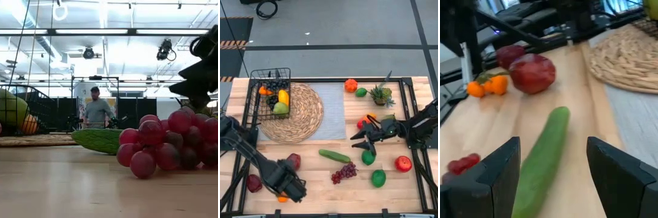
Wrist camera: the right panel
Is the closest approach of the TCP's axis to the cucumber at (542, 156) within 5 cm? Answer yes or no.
No.
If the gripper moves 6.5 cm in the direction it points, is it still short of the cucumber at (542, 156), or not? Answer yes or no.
Yes.
